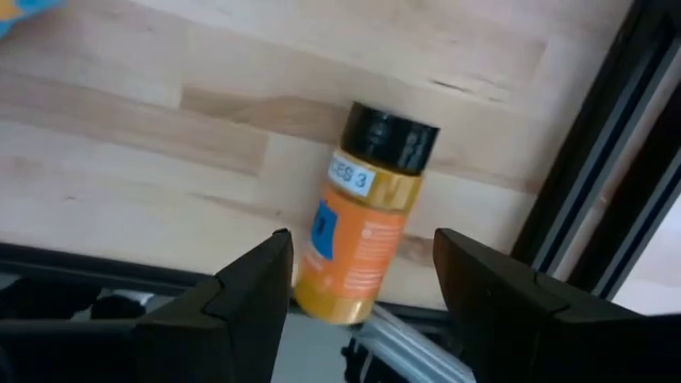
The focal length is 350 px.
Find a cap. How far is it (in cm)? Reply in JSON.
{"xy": [388, 139], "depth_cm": 15.5}
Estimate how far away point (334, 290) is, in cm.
17.8
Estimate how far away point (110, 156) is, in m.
0.18
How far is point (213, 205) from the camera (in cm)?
19.8
